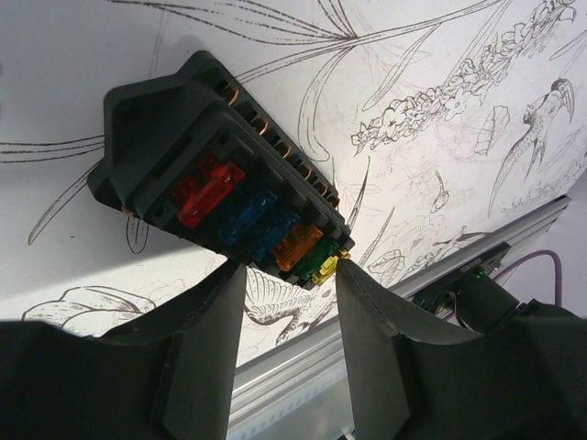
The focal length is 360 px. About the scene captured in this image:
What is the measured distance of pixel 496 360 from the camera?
0.124 ft

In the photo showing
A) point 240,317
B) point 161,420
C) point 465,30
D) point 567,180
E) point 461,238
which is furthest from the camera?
point 567,180

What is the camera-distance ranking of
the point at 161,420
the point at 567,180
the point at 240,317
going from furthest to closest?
the point at 567,180, the point at 240,317, the point at 161,420

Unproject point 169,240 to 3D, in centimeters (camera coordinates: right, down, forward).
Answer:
(-4.8, 0.7, 13.8)

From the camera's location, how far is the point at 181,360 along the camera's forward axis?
0.065 metres

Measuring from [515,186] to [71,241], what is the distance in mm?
385

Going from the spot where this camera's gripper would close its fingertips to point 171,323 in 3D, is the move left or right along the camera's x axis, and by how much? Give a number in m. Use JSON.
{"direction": "left", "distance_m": 0.021}

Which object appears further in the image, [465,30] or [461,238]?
[461,238]

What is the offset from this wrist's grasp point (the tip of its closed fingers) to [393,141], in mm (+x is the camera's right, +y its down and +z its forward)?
(57, -59, 34)

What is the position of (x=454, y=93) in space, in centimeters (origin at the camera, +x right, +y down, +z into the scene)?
(8.4, -6.7, 18.8)

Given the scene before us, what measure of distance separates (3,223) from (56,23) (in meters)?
0.056

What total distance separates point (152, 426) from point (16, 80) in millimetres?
80

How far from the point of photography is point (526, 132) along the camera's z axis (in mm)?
284

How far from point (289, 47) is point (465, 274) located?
1.275ft

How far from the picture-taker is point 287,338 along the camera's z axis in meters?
0.265

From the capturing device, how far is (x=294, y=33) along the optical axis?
4.44 inches

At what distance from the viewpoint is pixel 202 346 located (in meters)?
0.081

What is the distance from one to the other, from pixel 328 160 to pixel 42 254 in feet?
0.372

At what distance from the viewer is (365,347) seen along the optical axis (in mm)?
88

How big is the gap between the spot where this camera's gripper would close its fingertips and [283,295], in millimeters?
75

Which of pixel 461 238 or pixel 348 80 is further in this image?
pixel 461 238

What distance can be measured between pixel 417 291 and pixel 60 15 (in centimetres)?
37.0

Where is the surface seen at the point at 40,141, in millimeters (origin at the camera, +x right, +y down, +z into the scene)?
(-65, -20, 91)

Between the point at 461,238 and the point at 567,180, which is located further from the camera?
the point at 567,180

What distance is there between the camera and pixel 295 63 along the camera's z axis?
0.120 m

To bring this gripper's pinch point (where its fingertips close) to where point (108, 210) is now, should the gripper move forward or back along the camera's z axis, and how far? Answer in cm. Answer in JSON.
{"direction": "back", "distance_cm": 3.5}

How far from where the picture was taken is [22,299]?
0.381 feet
